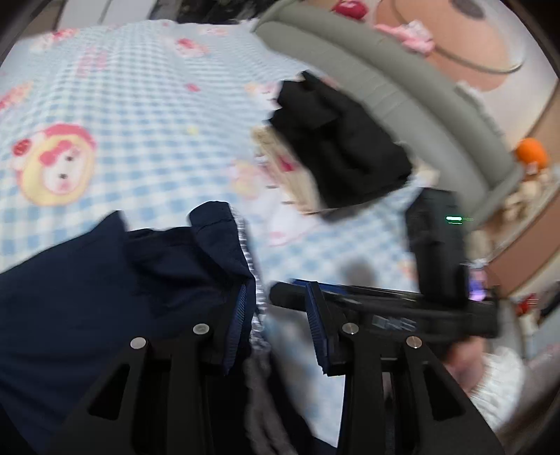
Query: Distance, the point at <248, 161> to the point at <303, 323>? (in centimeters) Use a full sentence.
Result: As the crow flies, the point at <248, 161> to the point at <303, 323> is 23.5cm.
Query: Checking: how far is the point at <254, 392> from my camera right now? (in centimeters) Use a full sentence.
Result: The camera depth at the point at <254, 392> is 13.2cm.
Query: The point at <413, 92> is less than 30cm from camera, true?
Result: No
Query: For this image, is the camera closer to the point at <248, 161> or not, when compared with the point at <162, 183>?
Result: No
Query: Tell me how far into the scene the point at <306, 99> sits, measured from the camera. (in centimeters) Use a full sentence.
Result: The camera sees the point at <306, 99> at a depth of 23.8cm.
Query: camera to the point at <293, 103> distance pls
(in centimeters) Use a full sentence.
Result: The distance from the camera to the point at <293, 103> is 24.9cm.
